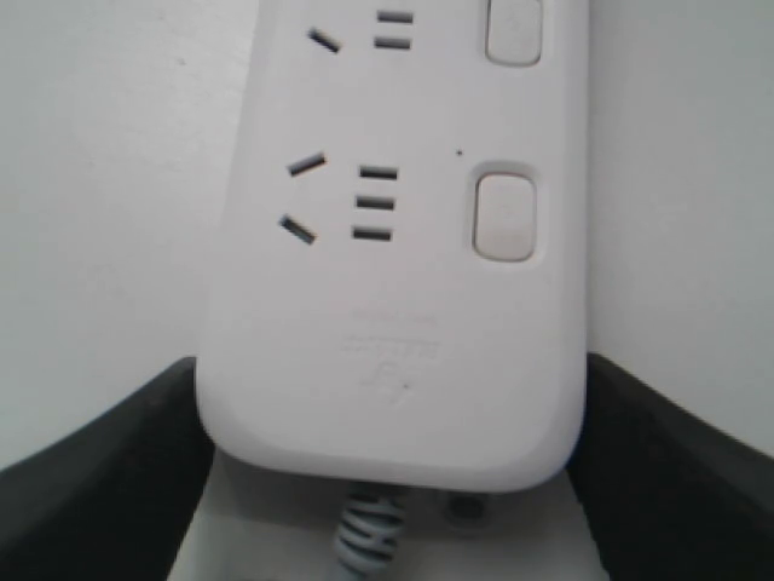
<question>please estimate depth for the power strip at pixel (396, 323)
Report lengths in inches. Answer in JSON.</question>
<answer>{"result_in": 4.2}</answer>
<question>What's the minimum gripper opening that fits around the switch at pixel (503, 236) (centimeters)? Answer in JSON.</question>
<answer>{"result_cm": 1.2}</answer>
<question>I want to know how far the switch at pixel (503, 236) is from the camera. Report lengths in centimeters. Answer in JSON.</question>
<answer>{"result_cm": 11.4}</answer>
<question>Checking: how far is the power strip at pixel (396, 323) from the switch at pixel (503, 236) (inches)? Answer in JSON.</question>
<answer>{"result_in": 1.1}</answer>
